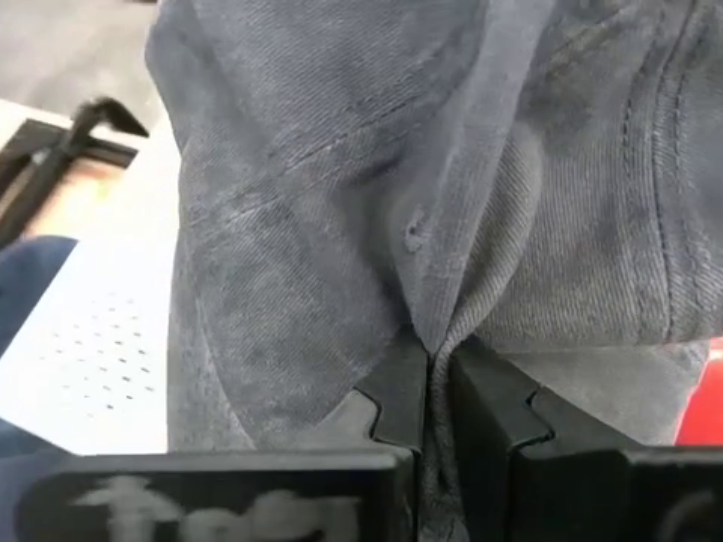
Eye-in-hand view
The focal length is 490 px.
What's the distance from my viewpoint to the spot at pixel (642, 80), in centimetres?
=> 10.0
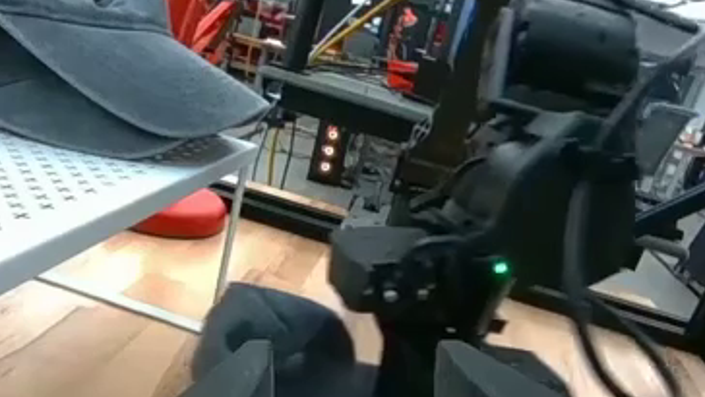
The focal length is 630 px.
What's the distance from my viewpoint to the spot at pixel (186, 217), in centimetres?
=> 68.2
